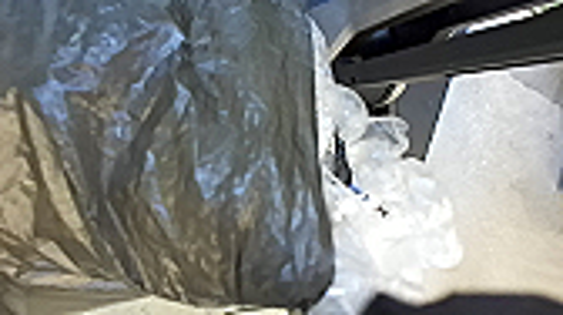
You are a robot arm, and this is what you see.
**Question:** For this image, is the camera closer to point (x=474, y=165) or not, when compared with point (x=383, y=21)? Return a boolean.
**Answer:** False

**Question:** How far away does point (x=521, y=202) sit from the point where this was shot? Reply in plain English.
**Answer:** Its depth is about 1.163 metres.

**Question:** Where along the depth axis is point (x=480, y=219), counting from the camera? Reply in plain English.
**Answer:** 1.093 metres or so.

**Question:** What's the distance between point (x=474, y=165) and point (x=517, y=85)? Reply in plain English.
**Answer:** That's roughly 0.341 metres.

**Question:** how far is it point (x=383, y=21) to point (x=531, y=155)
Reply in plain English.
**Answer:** Approximately 1.280 metres.

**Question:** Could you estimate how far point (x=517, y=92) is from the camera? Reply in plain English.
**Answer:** 1.090 metres or so.

